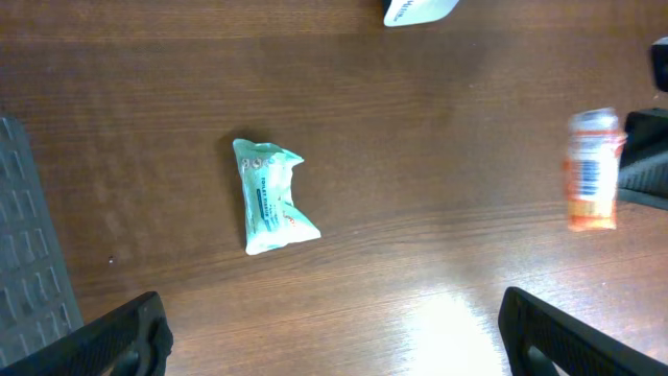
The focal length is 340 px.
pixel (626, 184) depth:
9.6 inches.
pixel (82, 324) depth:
14.0 inches.
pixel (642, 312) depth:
20.4 inches.
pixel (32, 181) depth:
13.0 inches.
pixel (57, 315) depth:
12.5 inches.
